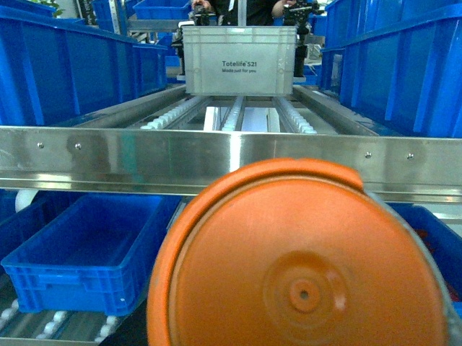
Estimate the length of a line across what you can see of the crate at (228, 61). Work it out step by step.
True span ≈ 37.0 cm
Opposite edges: (185, 61), (293, 61)
Span in pixels = 293 - 185 = 108 px
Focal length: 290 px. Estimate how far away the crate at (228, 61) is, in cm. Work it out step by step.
Distance from the camera = focal length · true span / span in pixels = 290 · 37.0 / 108 = 99.4 cm
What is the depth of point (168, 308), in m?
0.077
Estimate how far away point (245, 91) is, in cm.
102.9
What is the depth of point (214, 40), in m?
0.968
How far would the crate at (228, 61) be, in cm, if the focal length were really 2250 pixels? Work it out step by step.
Distance from the camera = focal length · true span / span in pixels = 2250 · 37.0 / 108 = 770.8 cm
